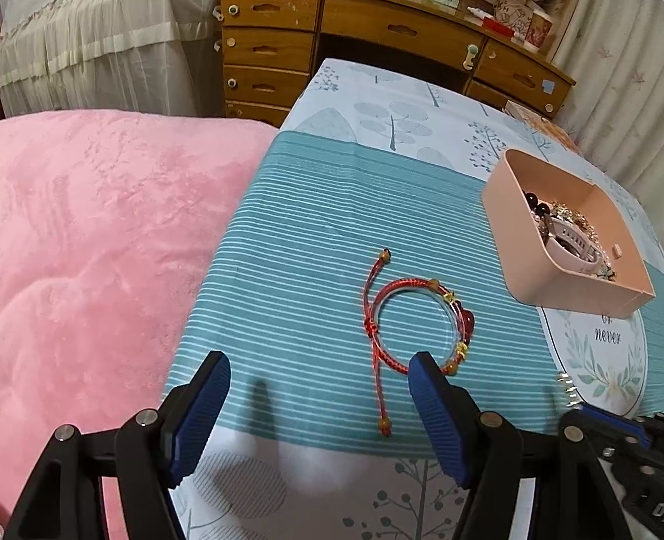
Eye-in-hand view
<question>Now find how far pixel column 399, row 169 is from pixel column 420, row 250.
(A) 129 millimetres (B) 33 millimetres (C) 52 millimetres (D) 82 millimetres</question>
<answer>D</answer>
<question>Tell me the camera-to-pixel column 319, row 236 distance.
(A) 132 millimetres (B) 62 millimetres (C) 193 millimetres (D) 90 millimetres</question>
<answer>C</answer>
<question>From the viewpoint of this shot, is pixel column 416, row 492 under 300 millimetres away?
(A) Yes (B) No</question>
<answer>A</answer>
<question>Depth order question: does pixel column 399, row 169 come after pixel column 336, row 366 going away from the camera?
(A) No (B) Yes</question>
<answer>B</answer>
